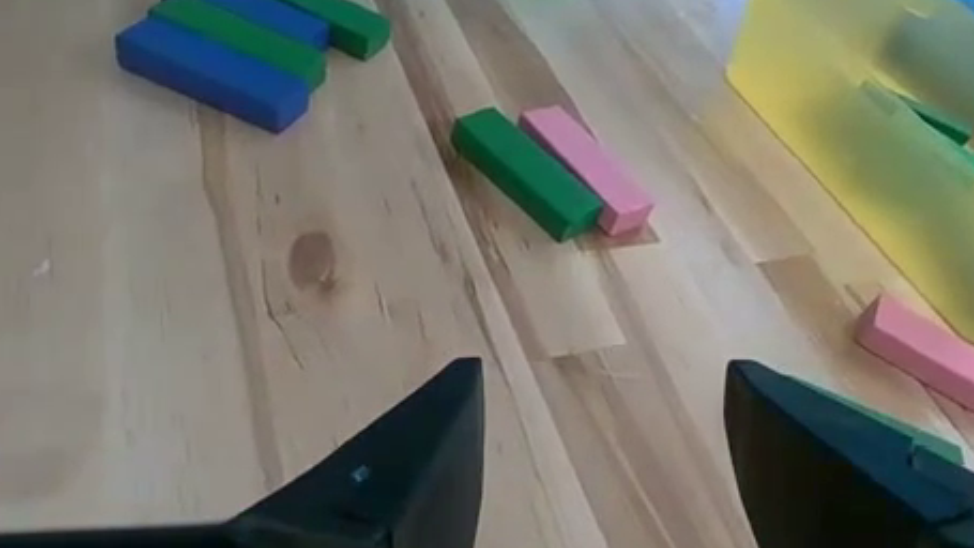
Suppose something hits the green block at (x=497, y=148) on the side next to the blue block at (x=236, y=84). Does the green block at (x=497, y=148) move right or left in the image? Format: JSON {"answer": "right"}
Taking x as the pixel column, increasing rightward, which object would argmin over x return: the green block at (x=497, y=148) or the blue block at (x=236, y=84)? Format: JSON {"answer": "the blue block"}
